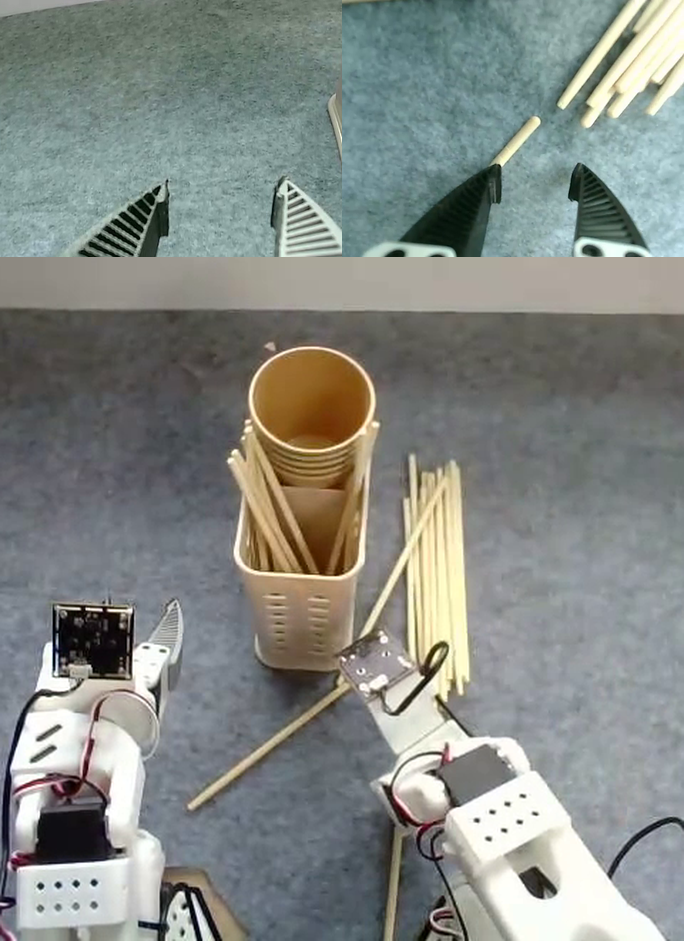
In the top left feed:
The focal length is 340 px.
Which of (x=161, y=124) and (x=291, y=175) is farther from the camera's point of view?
(x=161, y=124)

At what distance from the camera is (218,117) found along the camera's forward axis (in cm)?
26.1

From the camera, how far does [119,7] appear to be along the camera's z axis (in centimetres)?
41.1

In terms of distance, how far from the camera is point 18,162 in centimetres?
27.3

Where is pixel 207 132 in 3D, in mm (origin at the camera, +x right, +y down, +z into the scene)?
(27, 3, 254)

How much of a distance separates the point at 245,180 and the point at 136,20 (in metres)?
0.24

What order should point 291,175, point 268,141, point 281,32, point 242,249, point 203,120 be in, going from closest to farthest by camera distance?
point 242,249
point 291,175
point 268,141
point 203,120
point 281,32

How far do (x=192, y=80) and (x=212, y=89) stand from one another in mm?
21

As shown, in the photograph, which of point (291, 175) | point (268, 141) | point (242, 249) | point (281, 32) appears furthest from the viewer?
point (281, 32)

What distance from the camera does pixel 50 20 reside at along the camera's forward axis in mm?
421

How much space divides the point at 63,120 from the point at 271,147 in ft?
0.57

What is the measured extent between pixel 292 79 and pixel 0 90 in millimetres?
275

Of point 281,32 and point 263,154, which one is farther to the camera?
point 281,32

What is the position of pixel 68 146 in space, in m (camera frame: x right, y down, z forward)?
(-0.081, 0.014, 0.274)

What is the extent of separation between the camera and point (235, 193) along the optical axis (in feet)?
0.70

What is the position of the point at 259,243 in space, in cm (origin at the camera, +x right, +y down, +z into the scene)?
(5.0, 6.6, 19.0)

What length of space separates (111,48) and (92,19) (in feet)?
0.24

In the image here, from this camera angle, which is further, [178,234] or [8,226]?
[8,226]

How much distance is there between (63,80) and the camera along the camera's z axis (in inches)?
13.25

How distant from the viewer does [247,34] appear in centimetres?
32.7

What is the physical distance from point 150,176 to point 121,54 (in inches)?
6.22

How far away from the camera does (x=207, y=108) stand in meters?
0.27

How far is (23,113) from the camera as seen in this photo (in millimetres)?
314
